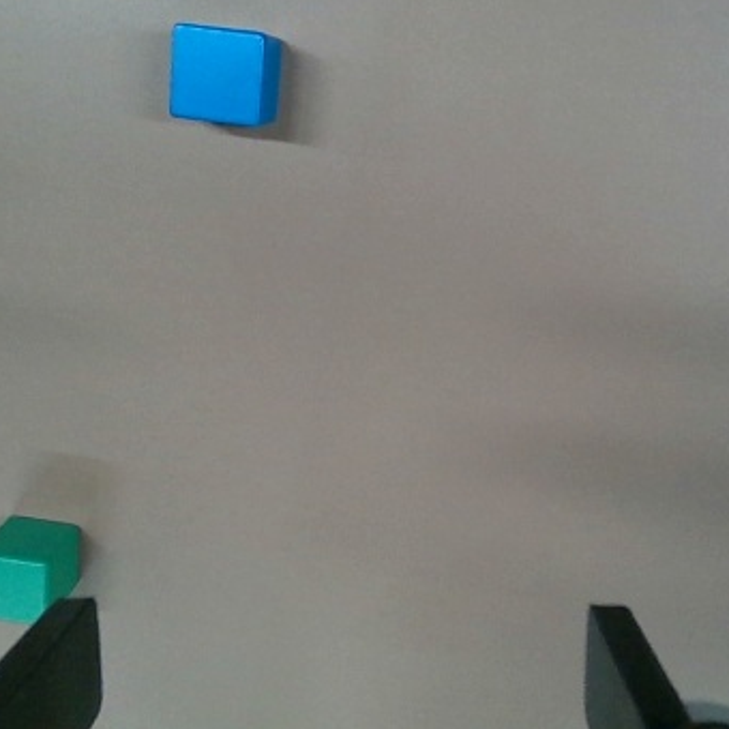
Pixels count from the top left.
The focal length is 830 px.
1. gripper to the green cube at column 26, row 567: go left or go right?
left
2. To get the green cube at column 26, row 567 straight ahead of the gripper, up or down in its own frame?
down
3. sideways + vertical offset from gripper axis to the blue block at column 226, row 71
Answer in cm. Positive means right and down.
-8.2, -16.0
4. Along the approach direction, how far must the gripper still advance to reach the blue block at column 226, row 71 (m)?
0.296
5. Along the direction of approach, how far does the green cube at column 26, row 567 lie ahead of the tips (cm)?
35.7
